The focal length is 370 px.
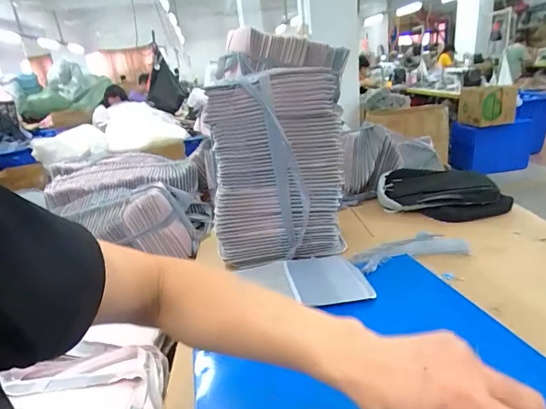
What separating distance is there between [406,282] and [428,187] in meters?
0.520

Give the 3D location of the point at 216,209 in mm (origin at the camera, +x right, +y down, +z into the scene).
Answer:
(-143, 12, 939)

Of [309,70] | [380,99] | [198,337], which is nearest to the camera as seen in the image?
[198,337]

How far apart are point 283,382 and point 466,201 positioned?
2.718ft

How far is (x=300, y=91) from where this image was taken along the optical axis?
84.3 cm

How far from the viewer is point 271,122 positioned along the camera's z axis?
34.20 inches

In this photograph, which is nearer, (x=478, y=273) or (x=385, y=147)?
(x=478, y=273)

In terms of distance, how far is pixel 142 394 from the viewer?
650 mm

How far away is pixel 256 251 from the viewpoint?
99.0 cm

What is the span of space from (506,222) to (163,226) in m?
0.986

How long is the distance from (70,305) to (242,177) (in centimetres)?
67.2

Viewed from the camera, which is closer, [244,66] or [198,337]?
[198,337]

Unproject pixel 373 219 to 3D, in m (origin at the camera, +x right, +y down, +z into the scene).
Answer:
(0.324, 0.047, 1.197)

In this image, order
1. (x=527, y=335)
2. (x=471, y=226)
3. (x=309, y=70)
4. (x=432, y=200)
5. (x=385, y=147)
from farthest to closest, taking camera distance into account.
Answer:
(x=385, y=147), (x=432, y=200), (x=471, y=226), (x=309, y=70), (x=527, y=335)

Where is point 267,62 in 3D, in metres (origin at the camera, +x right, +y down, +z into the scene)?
(-0.017, -0.479, 1.249)

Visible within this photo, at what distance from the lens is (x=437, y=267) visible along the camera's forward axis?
3.049ft

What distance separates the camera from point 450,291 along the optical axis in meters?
0.789

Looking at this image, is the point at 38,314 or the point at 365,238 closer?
the point at 38,314

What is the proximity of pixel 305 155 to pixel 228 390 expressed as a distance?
1.769 feet

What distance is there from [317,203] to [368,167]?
0.620m

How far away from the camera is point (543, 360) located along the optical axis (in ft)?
1.951

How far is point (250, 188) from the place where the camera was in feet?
3.057

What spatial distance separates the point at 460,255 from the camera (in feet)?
3.047
